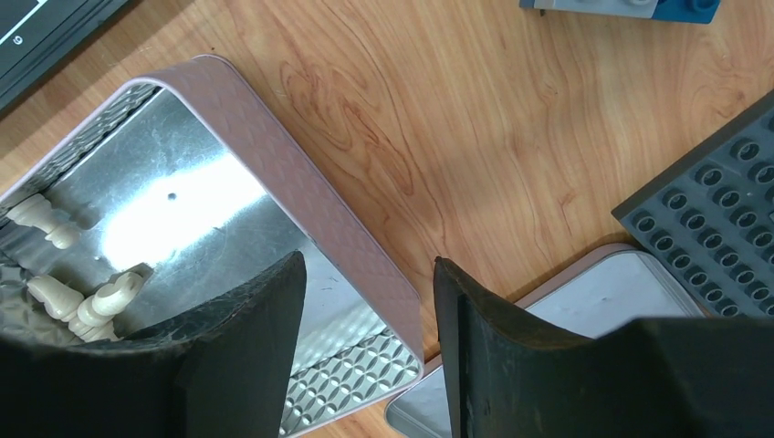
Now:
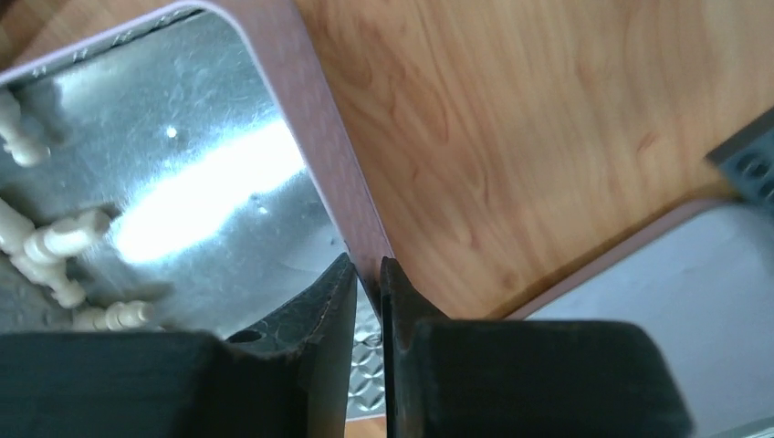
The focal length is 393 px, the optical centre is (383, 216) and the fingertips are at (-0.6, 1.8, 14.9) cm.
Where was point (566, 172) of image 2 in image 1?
[507, 220]
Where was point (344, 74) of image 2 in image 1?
[330, 141]
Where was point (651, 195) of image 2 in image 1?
[573, 240]
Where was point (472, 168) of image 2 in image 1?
[432, 215]
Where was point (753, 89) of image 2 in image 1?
[642, 165]
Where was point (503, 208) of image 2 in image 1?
[457, 248]
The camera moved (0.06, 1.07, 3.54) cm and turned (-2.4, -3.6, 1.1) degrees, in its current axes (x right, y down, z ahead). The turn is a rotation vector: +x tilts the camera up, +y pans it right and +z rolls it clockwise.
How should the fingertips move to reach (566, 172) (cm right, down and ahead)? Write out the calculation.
Same point in image 1: (507, 220)
Lens distortion: small
Corrected for the turn = (507, 220) rotated by (2.4, 3.6, -1.1) degrees = (535, 201)
Disparity in x = 535 - 566 = -31 px
Pixels from centre = 535 - 383 = 152 px
Depth = (focal length * move right - pixels from centre * move ahead) / disparity = (393 * 0.06 - 152 * 3.54) / (-31) = (23.58 - 538.08) / (-31) = -514.5 / (-31) = 16.6 cm
Right of the camera = (x - centre x) * depth / focal length = (566 - 383) * 16.6 / 393 = 7.7 cm
Down from the camera = (y - centre y) * depth / focal length = (172 - 216) * 16.6 / 393 = -1.9 cm
From the fingertips = (right, down, depth) - fingertips = (7.7, -1.9, 16.6) - (-0.6, 1.8, 14.9) = (8.3, -3.7, 1.7) cm
Would the fingertips close on that exact spot? no
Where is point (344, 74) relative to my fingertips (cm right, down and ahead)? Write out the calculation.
Same point in image 1: (330, 141)
Lens distortion: small
Corrected for the turn = (330, 141) rotated by (2.4, 3.6, -1.1) degrees = (353, 125)
Disparity in y = 125 - 74 = 51 px
Pixels from centre = 125 - 216 = -91 px
Depth = (focal length * move down - pixels from centre * move ahead) / disparity = (393 * 1.07 - (-91) * 3.54) / 51 = (420.51 - (-322.14)) / 51 = 742.65 / 51 = 14.6 cm
Right of the camera = (x - centre x) * depth / focal length = (344 - 383) * 14.6 / 393 = -1.4 cm
Down from the camera = (y - centre y) * depth / focal length = (74 - 216) * 14.6 / 393 = -5.3 cm
From the fingertips = (right, down, depth) - fingertips = (-1.4, -5.3, 14.6) - (-0.6, 1.8, 14.9) = (-0.8, -7.1, -0.3) cm
Would the fingertips close on that exact spot? no
